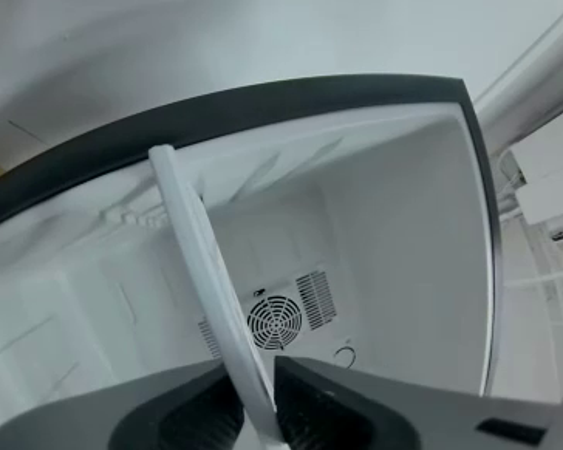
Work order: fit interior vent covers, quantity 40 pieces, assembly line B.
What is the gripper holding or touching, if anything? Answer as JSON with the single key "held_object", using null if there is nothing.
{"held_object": "long thin white piece"}
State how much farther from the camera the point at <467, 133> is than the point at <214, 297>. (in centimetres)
7.2 centimetres
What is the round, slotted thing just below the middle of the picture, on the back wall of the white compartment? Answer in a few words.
A round fan vent
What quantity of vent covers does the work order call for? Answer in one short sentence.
The work order calls for 40 pieces.
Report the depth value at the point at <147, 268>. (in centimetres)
26.6 centimetres
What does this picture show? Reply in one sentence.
A gripper with dark fingers holds a long, thin white piece in front of the open, white interior of what looks like a fridge, with a vent on its back wall.
